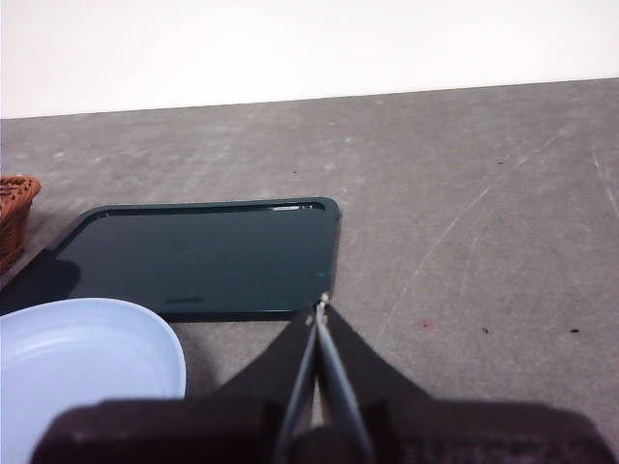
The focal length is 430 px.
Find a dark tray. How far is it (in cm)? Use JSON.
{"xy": [192, 256], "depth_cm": 36.6}
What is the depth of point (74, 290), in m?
0.35
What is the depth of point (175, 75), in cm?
73.9
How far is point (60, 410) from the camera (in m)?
0.26
